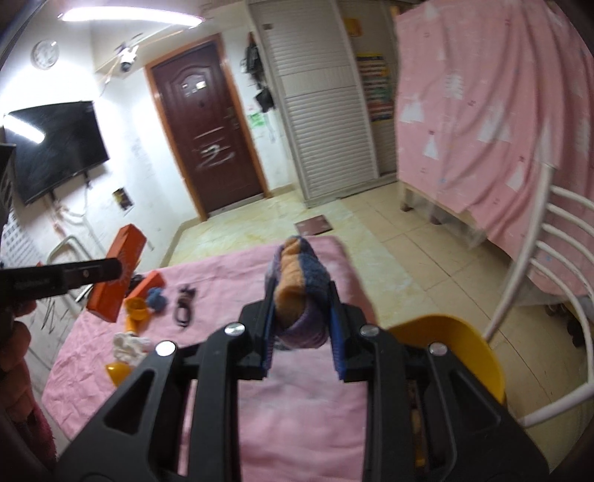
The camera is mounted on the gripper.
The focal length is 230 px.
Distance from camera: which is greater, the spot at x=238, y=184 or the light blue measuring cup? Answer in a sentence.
I'd need a view that shows the light blue measuring cup, and this one doesn't.
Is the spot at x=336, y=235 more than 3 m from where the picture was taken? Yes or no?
No
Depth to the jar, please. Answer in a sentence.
I don't see the jar anywhere in the frame.
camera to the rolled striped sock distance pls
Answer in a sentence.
Its depth is about 0.10 m.
